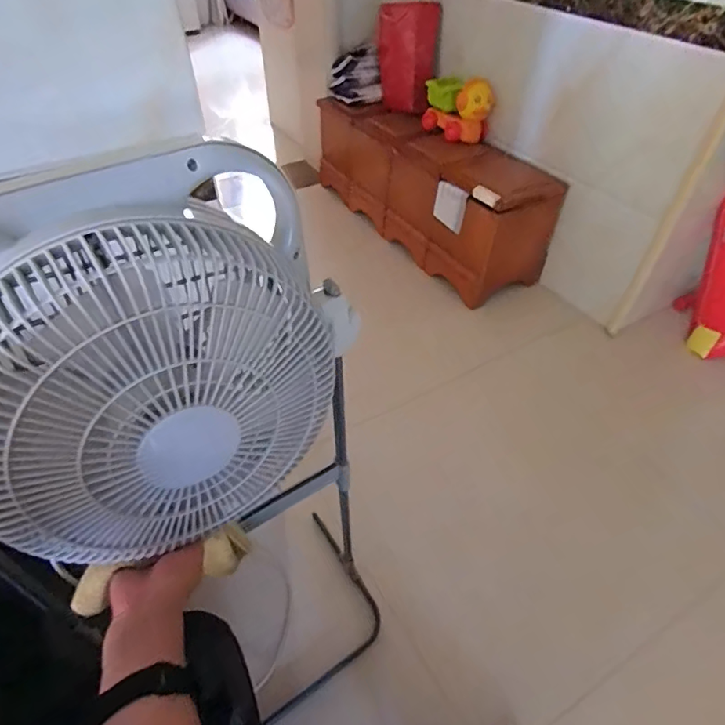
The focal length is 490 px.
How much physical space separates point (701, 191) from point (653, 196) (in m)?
0.121

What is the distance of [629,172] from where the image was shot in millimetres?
1404

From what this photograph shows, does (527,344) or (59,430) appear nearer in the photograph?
(59,430)

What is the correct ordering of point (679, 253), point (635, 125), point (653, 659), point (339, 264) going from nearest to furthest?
point (653, 659) → point (635, 125) → point (679, 253) → point (339, 264)

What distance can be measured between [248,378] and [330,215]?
189.6cm

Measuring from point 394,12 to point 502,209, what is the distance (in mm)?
833

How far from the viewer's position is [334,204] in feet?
7.375

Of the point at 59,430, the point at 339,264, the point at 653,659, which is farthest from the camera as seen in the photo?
the point at 339,264

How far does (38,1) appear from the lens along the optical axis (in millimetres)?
473

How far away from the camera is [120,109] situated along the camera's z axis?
54.3 centimetres

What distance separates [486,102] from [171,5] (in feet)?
4.553

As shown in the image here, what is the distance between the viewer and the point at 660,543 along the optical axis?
1.168 m

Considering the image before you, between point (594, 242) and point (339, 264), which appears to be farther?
point (339, 264)

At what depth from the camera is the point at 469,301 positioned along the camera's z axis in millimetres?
1693

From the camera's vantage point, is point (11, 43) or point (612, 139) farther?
point (612, 139)

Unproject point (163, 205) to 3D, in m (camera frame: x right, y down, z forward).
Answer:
(-0.159, -0.123, 0.389)

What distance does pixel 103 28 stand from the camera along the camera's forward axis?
0.503m

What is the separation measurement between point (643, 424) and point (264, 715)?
123.2 cm

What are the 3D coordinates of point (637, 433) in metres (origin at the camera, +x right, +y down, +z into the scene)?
(0.786, 0.207, 1.407)

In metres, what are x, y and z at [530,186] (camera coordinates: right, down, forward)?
(0.490, -0.512, 1.476)

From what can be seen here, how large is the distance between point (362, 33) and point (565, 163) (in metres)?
1.005

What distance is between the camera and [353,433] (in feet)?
4.573

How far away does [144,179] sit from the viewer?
1.239 ft
